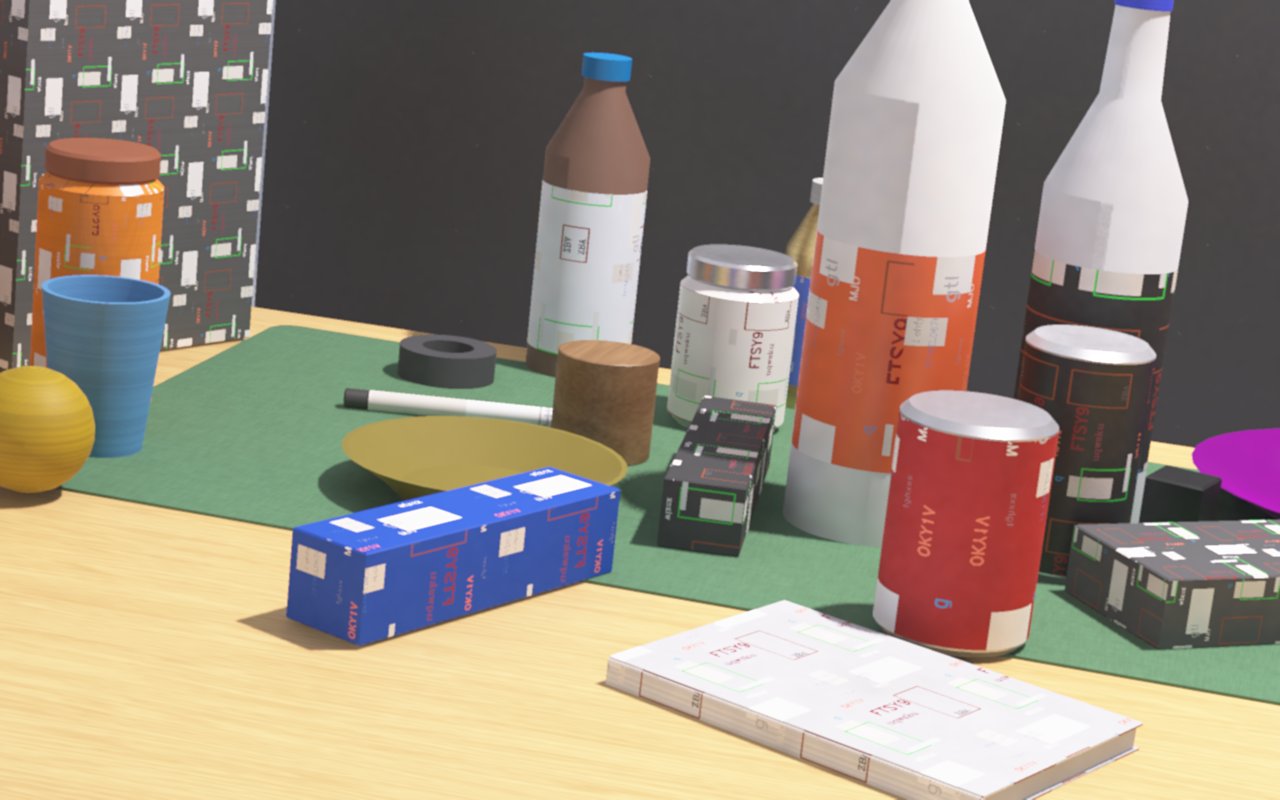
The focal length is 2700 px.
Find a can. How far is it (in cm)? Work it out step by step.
Pixel: (965, 522)
Edge pixels: (948, 654), (982, 393)
Size in pixels = sqrt((982 - 948)^2 + (654 - 393)^2) = 263 px
Actual size: about 12.4 cm
Depth = focal length * actual size / size in pixels = 2700 * 12.4 / 263 = 127.3 cm
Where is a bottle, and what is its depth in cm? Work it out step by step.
Pixel: (589, 219)
Edge pixels: (540, 211), (643, 221)
Size in pixels = sqrt((643 - 540)^2 + (221 - 211)^2) = 103 px
Actual size: about 6.4 cm
Depth = focal length * actual size / size in pixels = 2700 * 6.4 / 103 = 167.8 cm
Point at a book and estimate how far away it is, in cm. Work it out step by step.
Pixel: (875, 706)
Edge pixels: (666, 638), (1077, 778)
Size in pixels = sqrt((1077 - 666)^2 + (778 - 638)^2) = 434 px
Actual size: about 19.4 cm
Depth = focal length * actual size / size in pixels = 2700 * 19.4 / 434 = 120.7 cm
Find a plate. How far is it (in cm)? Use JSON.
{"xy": [472, 453], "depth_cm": 146.6}
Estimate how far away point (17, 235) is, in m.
1.545
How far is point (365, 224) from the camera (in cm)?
212.3
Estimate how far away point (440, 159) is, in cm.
209.9
